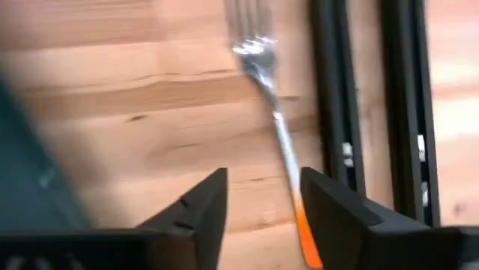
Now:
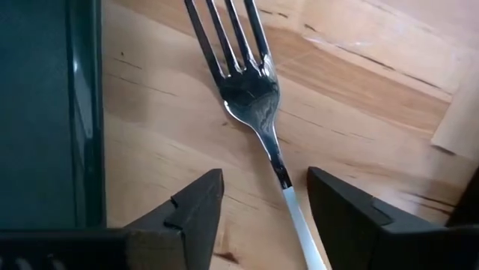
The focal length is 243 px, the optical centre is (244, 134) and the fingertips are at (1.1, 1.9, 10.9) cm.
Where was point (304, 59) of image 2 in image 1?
[176, 93]
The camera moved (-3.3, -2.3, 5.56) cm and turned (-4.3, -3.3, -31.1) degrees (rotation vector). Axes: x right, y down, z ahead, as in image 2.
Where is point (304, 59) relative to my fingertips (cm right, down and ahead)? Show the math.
Match in image 1: (176, 93)
Lens distortion: small
With the camera's turn undone = (176, 93) rotated by (4.3, 3.3, 31.1) degrees = (225, 49)
Disparity in x = 225 - 304 = -79 px
Pixels from centre = 225 - 244 = -19 px
Depth = (focal length · move right - pixels from centre · move ahead) / disparity = (243 · (-3.3) - (-19) · 5.56) / (-79) = (-801.9 - (-105.64)) / (-79) = -696.26 / (-79) = 8.8 cm
Right of the camera = (x - centre x) · depth / focal length = (304 - 244) · 8.8 / 243 = 2.2 cm
Down from the camera = (y - centre y) · depth / focal length = (59 - 134) · 8.8 / 243 = -2.7 cm
Offset = (right, down, depth) - fingertips = (2.2, -2.7, 8.8) - (1.1, 1.9, 10.9) = (1.1, -4.6, -2.1) cm
Would the fingertips close on that exact spot? no
